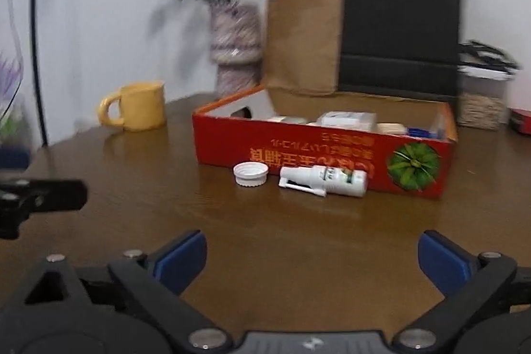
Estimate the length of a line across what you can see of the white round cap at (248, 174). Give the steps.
True size ≈ 4.0 cm
Edge pixels: (233, 174), (267, 174)
Size in the image = 267 − 233 = 34 px
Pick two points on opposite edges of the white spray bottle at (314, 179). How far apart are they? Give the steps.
True size ≈ 10.2 cm
Edge pixels: (280, 176), (367, 185)
Size in the image = √((367 − 280)² + (185 − 176)²) = 87 px
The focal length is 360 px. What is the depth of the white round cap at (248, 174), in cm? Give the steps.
Distance from the camera = focal length × true size / size in the image = 360 × 4.0 / 34 = 42.4 cm
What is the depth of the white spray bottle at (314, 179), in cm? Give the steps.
Distance from the camera = focal length × true size / size in the image = 360 × 10.2 / 87 = 42.2 cm
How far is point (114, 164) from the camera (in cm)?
47.2
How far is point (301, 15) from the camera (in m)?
0.798
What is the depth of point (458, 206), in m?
0.382
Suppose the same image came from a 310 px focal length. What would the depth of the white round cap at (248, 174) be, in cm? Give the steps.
Distance from the camera = focal length × true size / size in the image = 310 × 4.0 / 34 = 36.5 cm
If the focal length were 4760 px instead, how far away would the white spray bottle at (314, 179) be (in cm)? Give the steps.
Distance from the camera = focal length × true size / size in the image = 4760 × 10.2 / 87 = 558.1 cm
